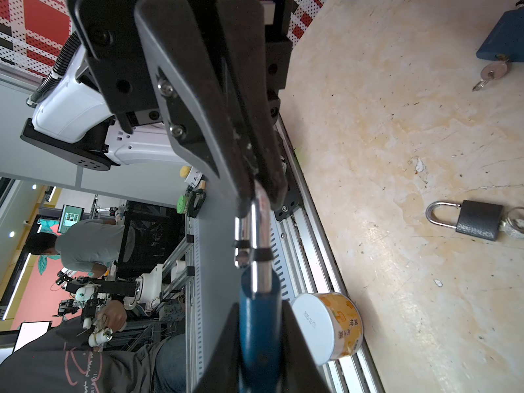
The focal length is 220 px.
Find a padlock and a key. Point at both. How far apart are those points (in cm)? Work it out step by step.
Padlock: at (479, 215), depth ≈ 20.9 cm
Key: at (495, 70), depth ≈ 22.5 cm
Gap across the image ≈ 14.1 cm
Depth gap = 22.5 - 20.9 = 1.6 cm
Total distance = √(gap across the image² + depth gap²) = √(14.1² + 1.6²) = 14.2 cm
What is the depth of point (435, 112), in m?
0.267
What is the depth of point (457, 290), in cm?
22.0
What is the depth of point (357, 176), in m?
0.334
